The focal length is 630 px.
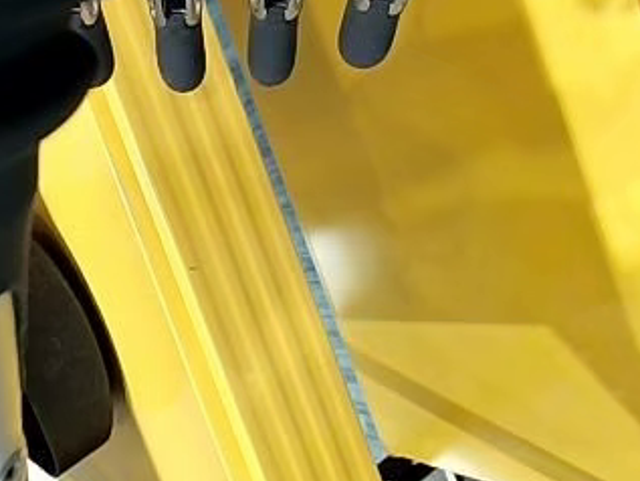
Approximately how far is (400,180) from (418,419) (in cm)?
27.6

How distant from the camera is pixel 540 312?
0.515m

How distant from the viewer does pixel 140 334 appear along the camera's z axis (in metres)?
0.209

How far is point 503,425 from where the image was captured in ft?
1.994

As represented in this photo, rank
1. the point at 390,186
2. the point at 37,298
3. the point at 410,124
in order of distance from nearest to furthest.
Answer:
the point at 37,298 < the point at 410,124 < the point at 390,186

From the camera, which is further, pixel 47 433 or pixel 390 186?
pixel 390 186

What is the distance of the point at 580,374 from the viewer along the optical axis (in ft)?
1.686

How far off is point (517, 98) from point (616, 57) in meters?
0.070

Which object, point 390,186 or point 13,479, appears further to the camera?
point 390,186

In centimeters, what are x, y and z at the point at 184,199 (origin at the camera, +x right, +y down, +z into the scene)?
(-3.7, -1.1, 16.9)

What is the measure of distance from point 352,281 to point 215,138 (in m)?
0.528

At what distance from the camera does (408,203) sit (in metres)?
0.571

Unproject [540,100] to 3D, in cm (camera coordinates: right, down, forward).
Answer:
(14.2, -9.2, 43.2)

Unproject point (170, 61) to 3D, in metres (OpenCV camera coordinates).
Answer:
(-0.037, -0.044, 0.153)

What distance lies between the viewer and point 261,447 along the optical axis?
181 millimetres

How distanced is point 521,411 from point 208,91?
0.488m

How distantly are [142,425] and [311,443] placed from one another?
0.095 meters

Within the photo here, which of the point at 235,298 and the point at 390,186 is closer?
the point at 235,298

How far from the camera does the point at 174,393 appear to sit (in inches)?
7.96

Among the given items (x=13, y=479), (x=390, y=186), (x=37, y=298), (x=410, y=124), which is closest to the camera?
(x=13, y=479)

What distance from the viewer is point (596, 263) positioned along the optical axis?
459 mm

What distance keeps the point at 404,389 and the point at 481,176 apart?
29.1 cm

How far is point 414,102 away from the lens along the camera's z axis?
1.686 ft
